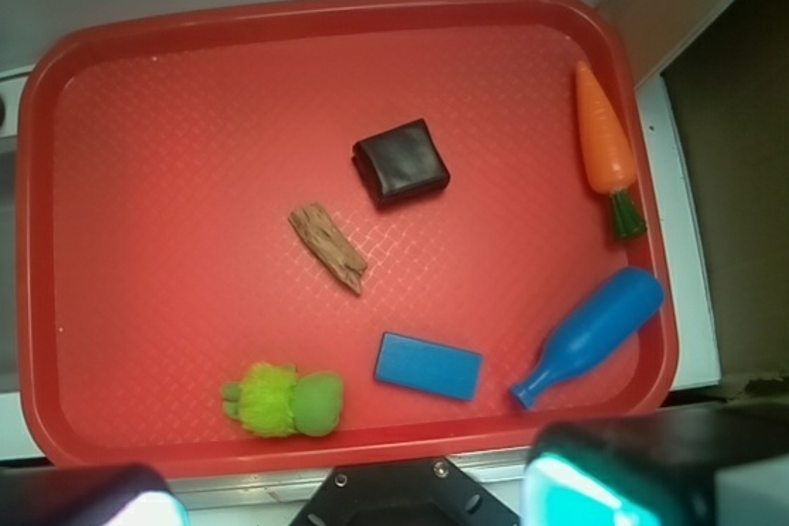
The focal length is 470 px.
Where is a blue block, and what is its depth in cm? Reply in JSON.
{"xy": [426, 368], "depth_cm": 29.5}
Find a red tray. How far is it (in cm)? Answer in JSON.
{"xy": [88, 407], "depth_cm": 30.1}
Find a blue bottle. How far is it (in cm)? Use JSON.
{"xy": [591, 337], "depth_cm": 28.9}
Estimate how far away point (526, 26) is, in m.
0.329
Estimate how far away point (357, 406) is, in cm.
30.3
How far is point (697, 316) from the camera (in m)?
0.316
